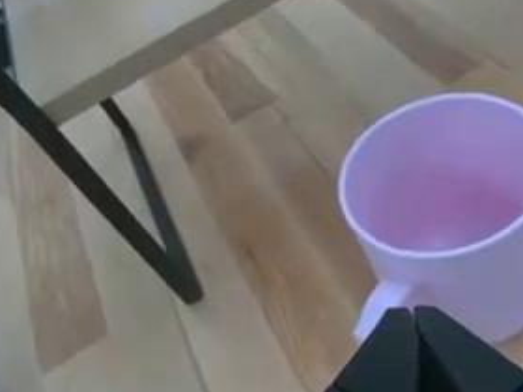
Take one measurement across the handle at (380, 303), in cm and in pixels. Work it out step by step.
Physical size ≈ 2.4 cm
Edges: (357, 323), (404, 284)
Size in the image = √((404 - 357)² + (323 - 284)²) = 61 px
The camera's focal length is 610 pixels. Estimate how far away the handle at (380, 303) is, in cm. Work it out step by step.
Depth = focal length × physical size / size in the image = 610 × 2.4 / 61 = 24.0 cm
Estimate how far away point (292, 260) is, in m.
0.35
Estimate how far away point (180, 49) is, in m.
0.26
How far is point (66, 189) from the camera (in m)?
0.46
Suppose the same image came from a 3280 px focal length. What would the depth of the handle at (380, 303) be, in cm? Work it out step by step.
Depth = focal length × physical size / size in the image = 3280 × 2.4 / 61 = 129.0 cm
